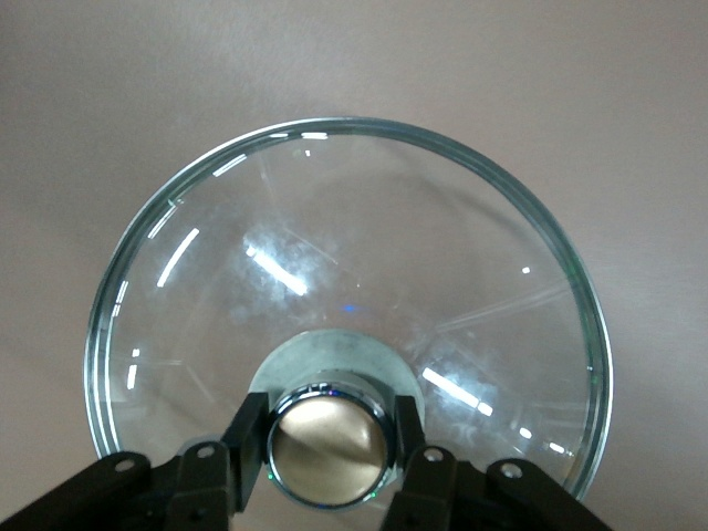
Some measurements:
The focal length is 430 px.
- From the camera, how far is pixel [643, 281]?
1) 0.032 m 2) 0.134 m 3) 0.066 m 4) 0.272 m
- 4
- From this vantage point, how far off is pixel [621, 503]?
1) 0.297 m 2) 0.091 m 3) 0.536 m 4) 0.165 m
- 1
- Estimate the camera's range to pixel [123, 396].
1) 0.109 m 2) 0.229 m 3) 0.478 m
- 2
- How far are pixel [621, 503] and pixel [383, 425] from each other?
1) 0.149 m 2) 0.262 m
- 2
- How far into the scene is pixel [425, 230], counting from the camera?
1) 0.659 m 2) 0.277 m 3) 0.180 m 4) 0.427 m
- 2
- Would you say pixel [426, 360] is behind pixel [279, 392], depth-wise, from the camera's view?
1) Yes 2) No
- 1
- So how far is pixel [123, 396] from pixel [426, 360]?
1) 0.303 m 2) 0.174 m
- 2
